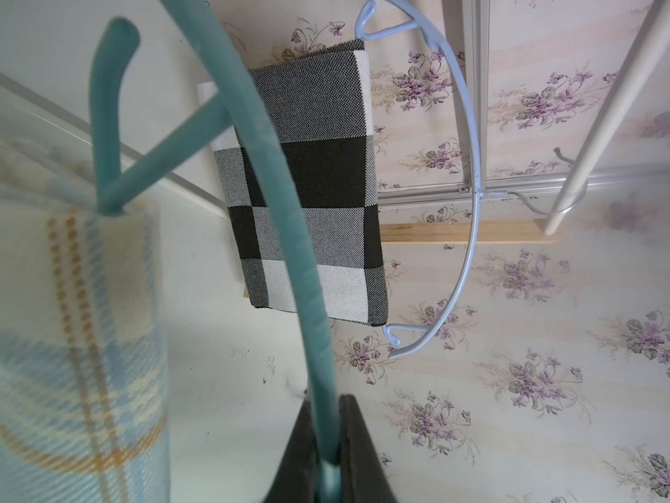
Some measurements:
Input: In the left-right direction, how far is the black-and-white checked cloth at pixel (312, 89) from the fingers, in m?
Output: That's 0.019 metres to the left.
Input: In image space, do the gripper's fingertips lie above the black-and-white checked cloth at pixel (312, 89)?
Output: No.
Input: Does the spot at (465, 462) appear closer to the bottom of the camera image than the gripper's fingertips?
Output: Yes.
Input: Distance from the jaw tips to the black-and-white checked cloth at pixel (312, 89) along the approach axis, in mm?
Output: Roughly 262 millimetres.
